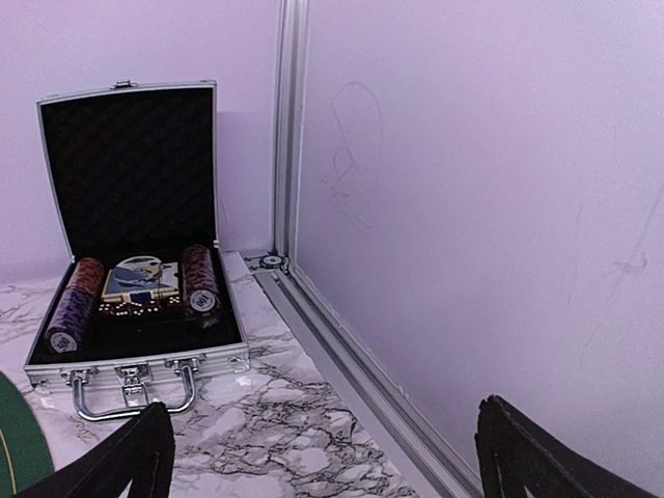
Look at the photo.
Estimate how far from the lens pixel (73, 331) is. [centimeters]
26.4 centimeters.
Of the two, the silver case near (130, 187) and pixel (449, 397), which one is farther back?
The silver case near (130, 187).
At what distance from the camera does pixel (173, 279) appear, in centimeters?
37.8 centimeters.
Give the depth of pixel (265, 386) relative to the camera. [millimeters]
285 millimeters.
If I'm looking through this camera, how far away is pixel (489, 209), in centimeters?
21.3 centimeters.
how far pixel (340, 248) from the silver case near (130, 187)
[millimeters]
252 millimeters.
